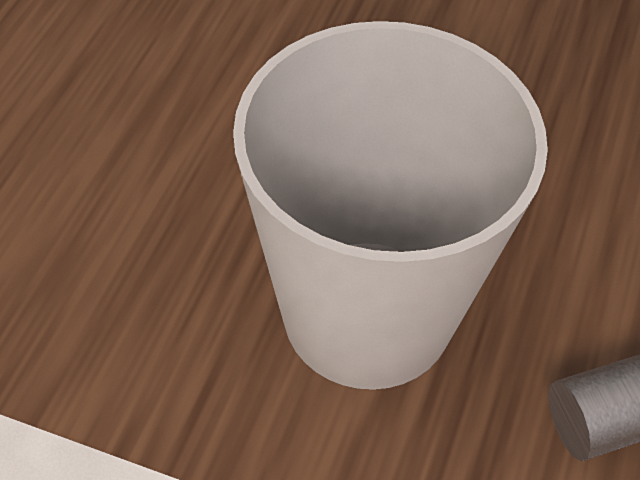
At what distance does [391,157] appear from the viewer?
34.0 centimetres

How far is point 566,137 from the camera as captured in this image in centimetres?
41.0

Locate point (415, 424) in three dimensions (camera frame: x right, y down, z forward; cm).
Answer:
(3.2, 6.2, 33.6)

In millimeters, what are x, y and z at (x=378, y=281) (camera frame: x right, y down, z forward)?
(16, 11, 265)

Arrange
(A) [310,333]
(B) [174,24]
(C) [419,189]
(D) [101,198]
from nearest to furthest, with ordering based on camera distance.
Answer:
(A) [310,333], (C) [419,189], (D) [101,198], (B) [174,24]

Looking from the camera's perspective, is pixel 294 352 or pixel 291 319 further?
pixel 294 352

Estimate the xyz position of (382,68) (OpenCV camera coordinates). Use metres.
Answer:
(0.020, -0.054, 0.312)

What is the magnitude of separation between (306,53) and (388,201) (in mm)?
76

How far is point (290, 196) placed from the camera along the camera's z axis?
1.089 feet

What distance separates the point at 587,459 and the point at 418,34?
146mm

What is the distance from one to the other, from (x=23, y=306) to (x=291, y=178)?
0.111 m

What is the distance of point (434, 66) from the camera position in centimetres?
30.8

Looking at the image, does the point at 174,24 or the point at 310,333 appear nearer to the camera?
the point at 310,333

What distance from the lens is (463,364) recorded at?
34.9 cm

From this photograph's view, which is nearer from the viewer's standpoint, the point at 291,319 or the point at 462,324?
the point at 291,319

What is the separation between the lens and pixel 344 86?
315mm

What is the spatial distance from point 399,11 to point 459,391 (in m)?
0.189

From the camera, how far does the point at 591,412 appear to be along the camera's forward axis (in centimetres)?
31.2

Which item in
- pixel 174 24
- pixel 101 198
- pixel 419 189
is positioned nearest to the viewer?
pixel 419 189

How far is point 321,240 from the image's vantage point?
25.6 cm

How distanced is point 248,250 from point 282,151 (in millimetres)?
69

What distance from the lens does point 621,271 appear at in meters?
0.373

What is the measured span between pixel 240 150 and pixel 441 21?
204 mm
